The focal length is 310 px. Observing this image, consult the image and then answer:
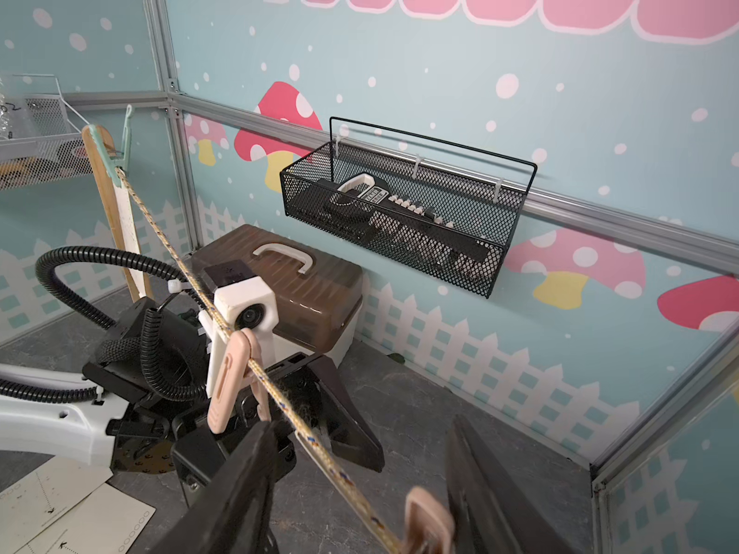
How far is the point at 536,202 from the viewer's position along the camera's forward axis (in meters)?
0.486

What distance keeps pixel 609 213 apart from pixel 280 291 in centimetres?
52.2

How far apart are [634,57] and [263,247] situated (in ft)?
2.102

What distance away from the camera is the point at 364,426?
0.741 ft

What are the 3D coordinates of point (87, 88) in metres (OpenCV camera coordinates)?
(-0.621, -0.387, 0.641)

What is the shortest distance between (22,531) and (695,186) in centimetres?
99.8

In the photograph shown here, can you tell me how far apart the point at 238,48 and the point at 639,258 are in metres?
0.841

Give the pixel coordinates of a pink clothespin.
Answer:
[428, 523]

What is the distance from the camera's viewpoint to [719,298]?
458mm

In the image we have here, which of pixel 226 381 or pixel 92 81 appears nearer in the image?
pixel 226 381

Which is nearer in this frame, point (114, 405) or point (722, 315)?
point (114, 405)

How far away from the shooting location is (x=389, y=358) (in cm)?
76.0

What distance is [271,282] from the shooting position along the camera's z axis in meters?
0.567

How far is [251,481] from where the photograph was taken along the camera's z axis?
0.079m

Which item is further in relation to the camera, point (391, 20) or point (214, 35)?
point (214, 35)

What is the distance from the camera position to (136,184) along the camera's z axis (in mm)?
800

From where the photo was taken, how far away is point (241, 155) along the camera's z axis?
781 millimetres

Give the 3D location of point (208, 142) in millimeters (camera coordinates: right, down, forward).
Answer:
(-440, -342, 814)
